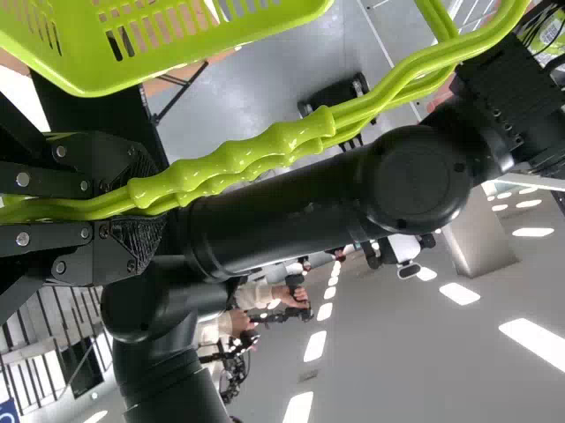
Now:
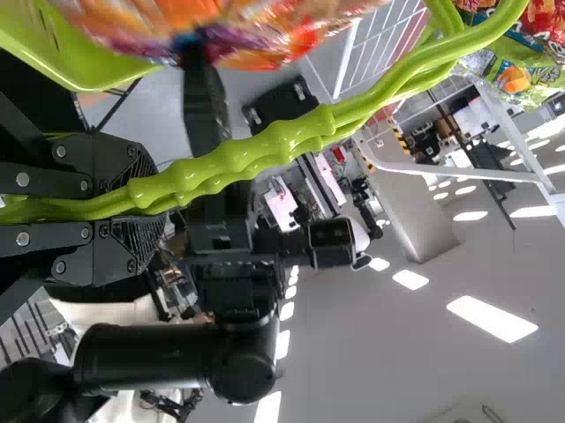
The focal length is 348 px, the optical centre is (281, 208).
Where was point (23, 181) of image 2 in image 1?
on the gripper
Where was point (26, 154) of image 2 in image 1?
on the gripper
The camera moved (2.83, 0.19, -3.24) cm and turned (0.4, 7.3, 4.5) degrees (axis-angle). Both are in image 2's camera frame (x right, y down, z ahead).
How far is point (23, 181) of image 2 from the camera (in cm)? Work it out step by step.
In image 1: it moves with the camera, so can't triangulate
Depth by eye ≈ 11.1 cm
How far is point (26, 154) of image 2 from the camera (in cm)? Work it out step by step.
In image 1: it moves with the camera, so can't triangulate
Depth by eye ≈ 11.6 cm
